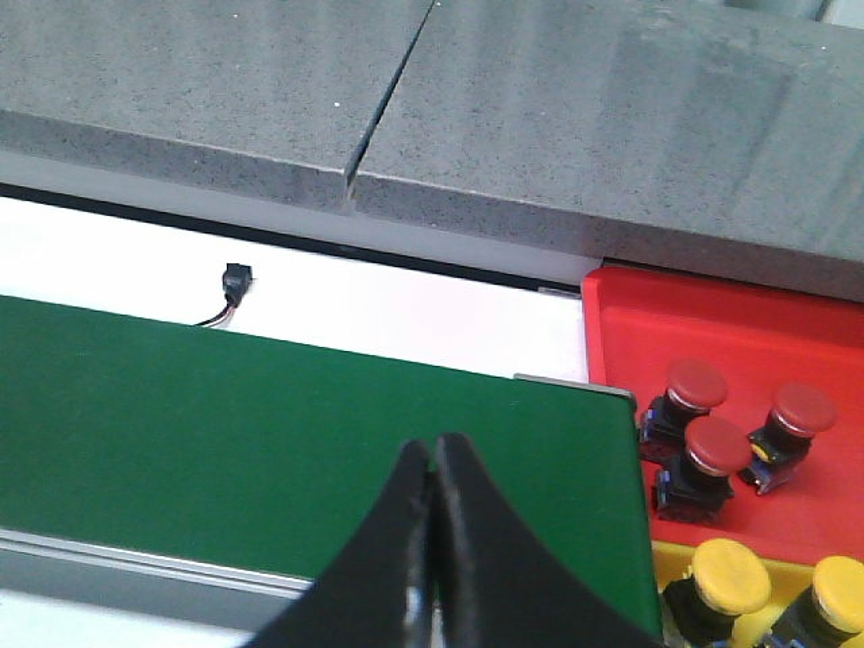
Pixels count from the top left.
Q: The yellow button at (x=733, y=583) — how wide is it in reality? In cm, please. Number only.
A: 3.5
Q: Work out how far the yellow button at (x=733, y=583) is from the camera's viewpoint. In cm, please. Number only.
A: 31.8
Q: I need to know which of the red button at (x=718, y=444) and the red tray at (x=770, y=338) is farther from the camera.
A: red tray
